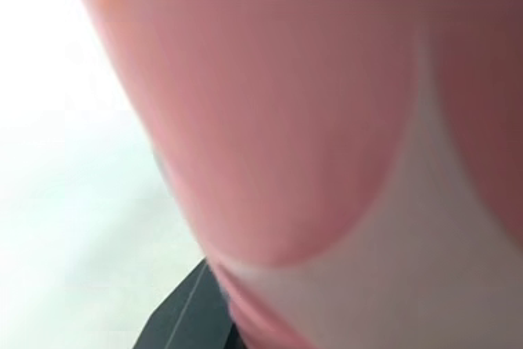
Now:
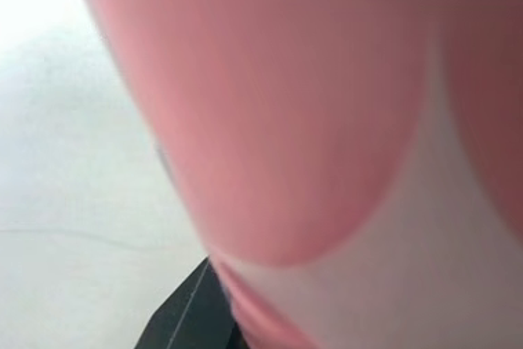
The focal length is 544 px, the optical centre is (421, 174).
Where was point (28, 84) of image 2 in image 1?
hidden
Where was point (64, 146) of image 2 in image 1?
hidden
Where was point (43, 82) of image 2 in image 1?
hidden
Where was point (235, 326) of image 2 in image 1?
on the gripper
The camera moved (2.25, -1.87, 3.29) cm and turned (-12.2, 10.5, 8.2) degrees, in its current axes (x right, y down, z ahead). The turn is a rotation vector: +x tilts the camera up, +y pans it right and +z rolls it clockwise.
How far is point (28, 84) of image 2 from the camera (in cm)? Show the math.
In image 1: hidden, so can't triangulate
Estimated depth ≈ 15.7 cm
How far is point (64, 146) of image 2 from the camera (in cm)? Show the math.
In image 1: hidden, so can't triangulate
Estimated depth ≈ 14.1 cm
